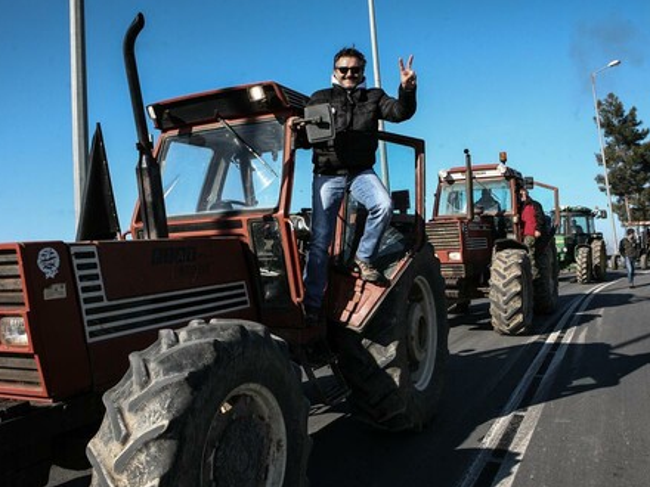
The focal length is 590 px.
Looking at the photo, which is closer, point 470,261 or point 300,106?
point 300,106

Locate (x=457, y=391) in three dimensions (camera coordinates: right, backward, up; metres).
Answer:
(1.31, -5.84, -1.47)

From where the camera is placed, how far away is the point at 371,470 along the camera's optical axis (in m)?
3.98

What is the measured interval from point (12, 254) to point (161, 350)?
83 centimetres

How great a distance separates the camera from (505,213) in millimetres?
11183

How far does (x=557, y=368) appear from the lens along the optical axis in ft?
21.8

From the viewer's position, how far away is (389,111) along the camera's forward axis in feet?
13.5

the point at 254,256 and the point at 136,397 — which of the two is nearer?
the point at 136,397

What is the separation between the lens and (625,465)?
3.89 metres

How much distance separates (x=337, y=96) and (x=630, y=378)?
4364 millimetres

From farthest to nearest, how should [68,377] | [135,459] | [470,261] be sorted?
[470,261]
[68,377]
[135,459]

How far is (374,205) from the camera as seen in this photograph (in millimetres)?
4333

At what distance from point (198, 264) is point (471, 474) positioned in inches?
86.7

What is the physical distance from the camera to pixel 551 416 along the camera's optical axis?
4.92m

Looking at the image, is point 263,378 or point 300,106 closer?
point 263,378

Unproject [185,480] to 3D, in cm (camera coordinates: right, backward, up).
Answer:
(-54, -233, -92)

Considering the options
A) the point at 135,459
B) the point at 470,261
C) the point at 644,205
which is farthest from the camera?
the point at 644,205

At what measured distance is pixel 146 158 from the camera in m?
3.57

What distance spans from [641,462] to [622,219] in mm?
50294

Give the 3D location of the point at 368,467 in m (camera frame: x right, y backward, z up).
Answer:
(0.30, -4.03, -1.52)

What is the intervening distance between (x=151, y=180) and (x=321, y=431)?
2.52 meters

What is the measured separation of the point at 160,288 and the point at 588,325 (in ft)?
28.0

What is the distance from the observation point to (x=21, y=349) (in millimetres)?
2704
